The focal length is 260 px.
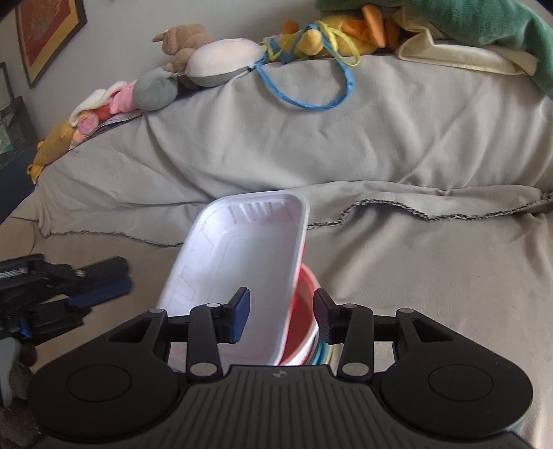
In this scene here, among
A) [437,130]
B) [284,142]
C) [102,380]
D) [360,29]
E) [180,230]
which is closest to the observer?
[102,380]

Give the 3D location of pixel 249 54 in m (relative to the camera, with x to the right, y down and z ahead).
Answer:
(-0.063, -0.364, 0.430)

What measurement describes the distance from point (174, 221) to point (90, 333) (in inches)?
13.02

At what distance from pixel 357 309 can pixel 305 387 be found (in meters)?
0.047

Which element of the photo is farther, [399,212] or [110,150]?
[110,150]

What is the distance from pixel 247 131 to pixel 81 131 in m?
0.645

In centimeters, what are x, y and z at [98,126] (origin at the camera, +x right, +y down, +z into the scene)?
(-57.3, -33.4, 61.0)

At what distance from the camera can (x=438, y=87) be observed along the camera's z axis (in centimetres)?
33.3

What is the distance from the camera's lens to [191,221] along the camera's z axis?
22.52 inches

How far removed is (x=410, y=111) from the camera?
1.221 feet

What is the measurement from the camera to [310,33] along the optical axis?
339 mm

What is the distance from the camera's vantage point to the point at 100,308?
409 millimetres

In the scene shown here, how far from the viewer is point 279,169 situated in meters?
0.511

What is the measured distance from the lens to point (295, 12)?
46.0cm

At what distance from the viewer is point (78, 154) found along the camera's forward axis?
0.672 meters

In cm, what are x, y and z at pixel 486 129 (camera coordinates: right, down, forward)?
(38.3, -19.3, 33.5)

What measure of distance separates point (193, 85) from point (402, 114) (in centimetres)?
43.7

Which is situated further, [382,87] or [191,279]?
[382,87]

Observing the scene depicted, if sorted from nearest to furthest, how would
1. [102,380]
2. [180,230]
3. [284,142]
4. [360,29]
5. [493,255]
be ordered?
[102,380] → [493,255] → [360,29] → [284,142] → [180,230]

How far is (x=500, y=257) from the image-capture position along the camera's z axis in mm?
283

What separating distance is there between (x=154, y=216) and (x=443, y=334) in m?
0.690

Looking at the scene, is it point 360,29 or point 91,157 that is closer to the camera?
point 360,29

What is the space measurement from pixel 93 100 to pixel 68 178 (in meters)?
0.345
